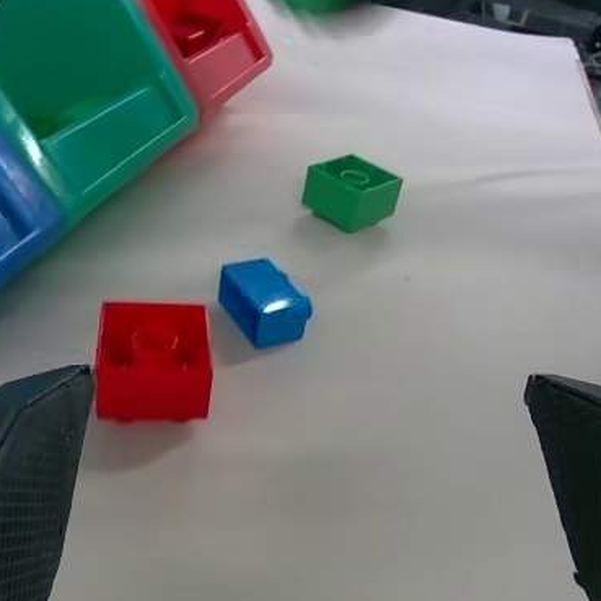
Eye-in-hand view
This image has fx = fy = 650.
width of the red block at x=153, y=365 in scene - 3.0 cm.
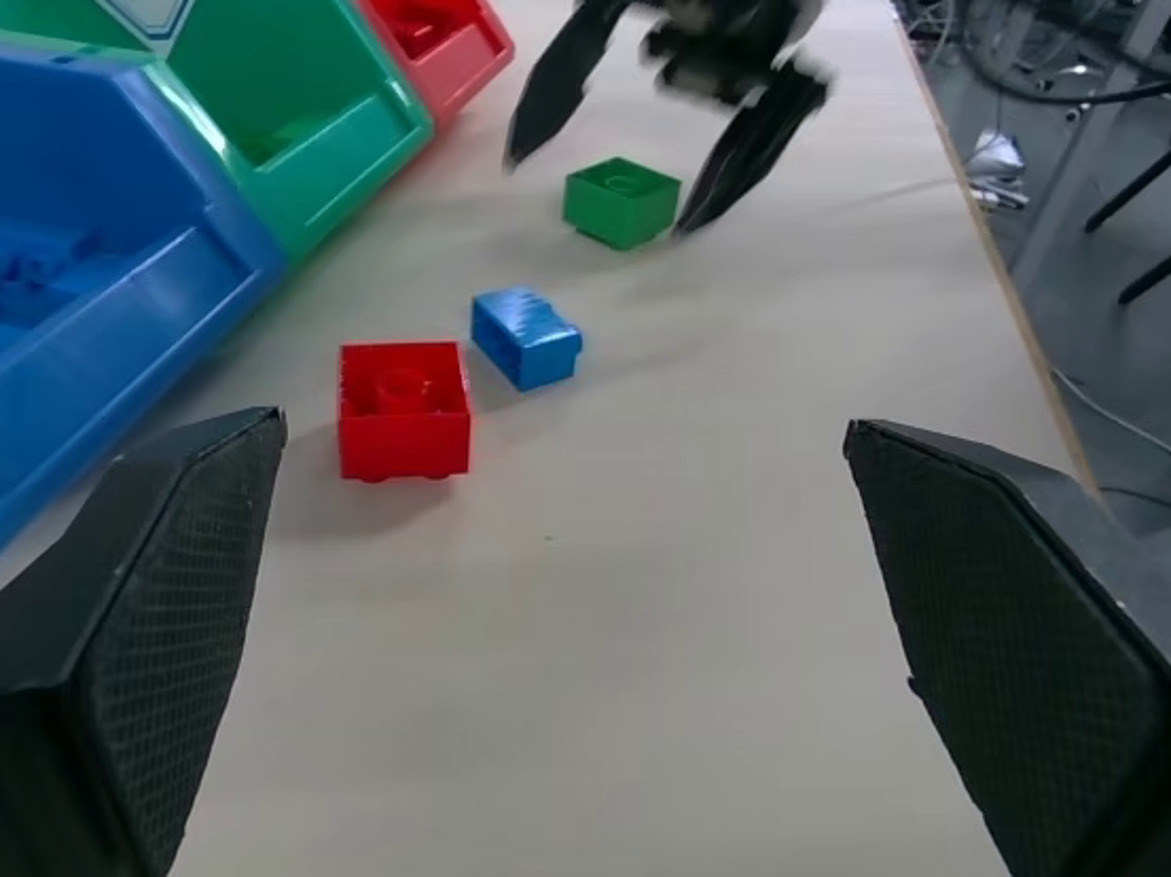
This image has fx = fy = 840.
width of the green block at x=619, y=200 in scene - 4.2 cm.
